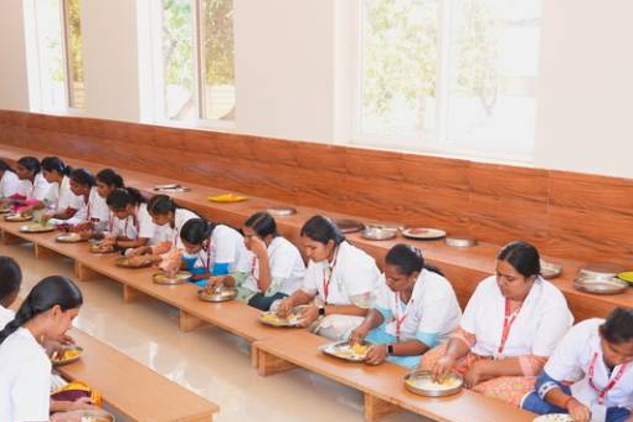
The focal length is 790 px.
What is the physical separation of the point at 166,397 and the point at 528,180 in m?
2.86

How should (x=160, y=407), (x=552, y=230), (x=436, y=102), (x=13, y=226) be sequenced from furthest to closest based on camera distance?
1. (x=13, y=226)
2. (x=436, y=102)
3. (x=552, y=230)
4. (x=160, y=407)

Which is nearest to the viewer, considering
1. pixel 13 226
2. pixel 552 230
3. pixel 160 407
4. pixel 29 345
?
pixel 29 345

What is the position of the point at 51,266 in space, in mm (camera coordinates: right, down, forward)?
(-2500, 530, 7748)

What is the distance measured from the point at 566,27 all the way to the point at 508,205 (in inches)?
49.7

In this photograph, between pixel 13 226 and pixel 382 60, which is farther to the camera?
pixel 13 226

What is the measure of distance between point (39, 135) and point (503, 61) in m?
8.67

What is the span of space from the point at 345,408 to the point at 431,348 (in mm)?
581

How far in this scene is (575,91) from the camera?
5.04m

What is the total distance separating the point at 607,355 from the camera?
3.34 metres

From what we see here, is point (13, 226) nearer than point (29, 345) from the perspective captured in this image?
No

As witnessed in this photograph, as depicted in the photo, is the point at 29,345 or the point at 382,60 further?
the point at 382,60

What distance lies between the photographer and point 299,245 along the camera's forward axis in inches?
252

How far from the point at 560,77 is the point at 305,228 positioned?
6.39ft

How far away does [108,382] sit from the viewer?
13.4 feet

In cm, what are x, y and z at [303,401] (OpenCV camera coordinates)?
(-7, 107, 442)

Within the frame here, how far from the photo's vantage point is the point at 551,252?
5.25 metres

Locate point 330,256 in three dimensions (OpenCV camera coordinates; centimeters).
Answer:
(9, 28, 493)

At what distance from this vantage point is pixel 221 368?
4.96 meters

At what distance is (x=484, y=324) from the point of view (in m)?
4.13

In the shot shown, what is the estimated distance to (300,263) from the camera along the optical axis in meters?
5.63

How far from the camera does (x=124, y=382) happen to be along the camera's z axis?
13.4 ft

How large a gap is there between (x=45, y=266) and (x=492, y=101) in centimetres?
449
